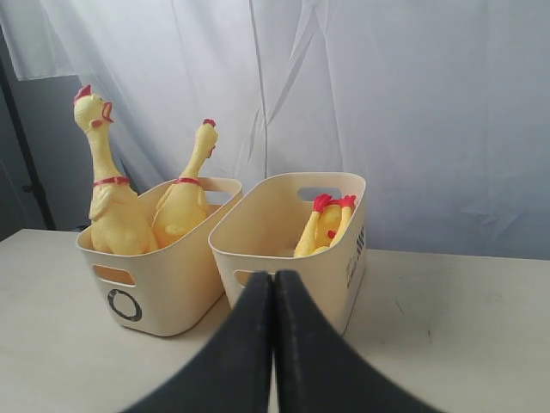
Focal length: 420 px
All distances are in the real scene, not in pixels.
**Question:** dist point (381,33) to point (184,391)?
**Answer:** about 682 millimeters

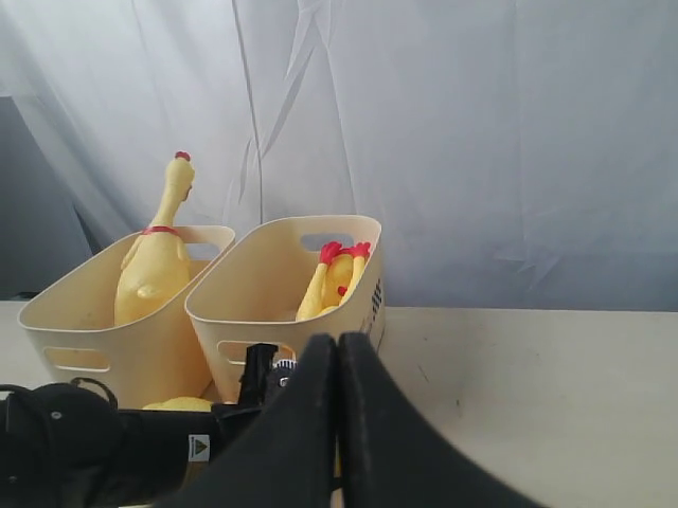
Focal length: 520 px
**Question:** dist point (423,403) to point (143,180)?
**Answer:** about 618 millimeters

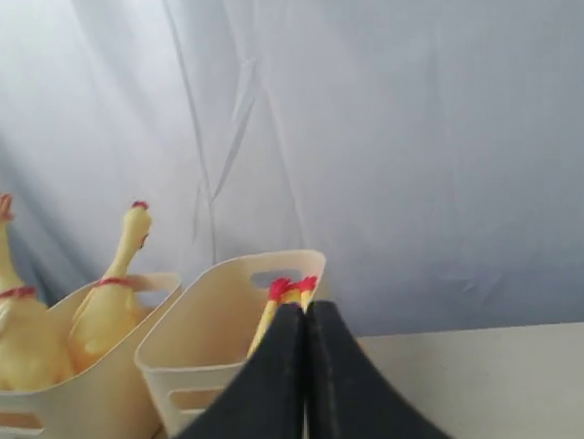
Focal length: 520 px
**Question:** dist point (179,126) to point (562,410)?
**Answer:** about 624 millimeters

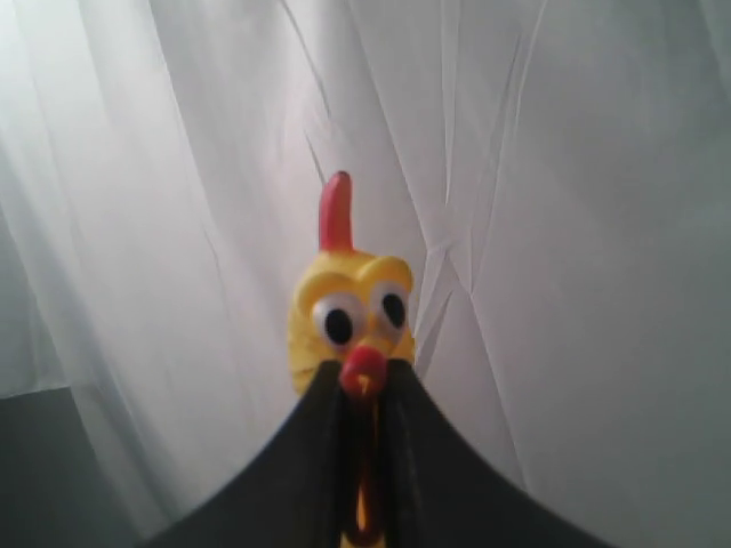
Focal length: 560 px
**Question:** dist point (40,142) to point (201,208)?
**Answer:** about 266 millimeters

